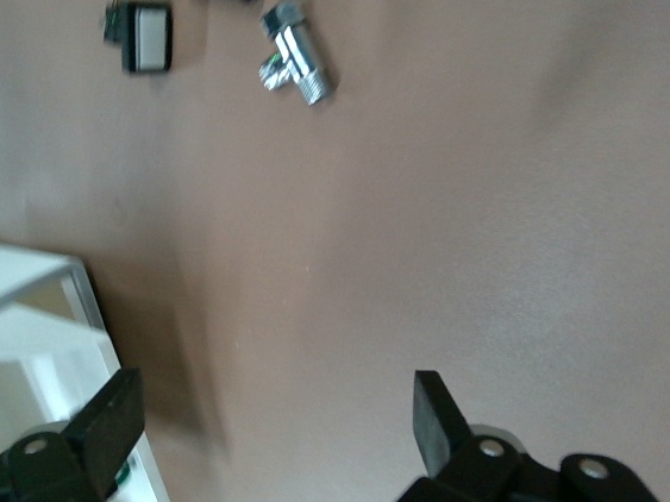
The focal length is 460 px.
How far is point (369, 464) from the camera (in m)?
0.382
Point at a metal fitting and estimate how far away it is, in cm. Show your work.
Location: (296, 62)
Endpoints: (268, 12), (301, 93)
Size in the image = sqrt((301 - 268)^2 + (93 - 12)^2) = 87 px
Real size ≈ 4.8 cm
Depth = focal length * real size / size in the image = 460 * 4.8 / 87 = 25.4 cm
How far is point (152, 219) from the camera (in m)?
0.428
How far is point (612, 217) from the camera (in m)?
0.224
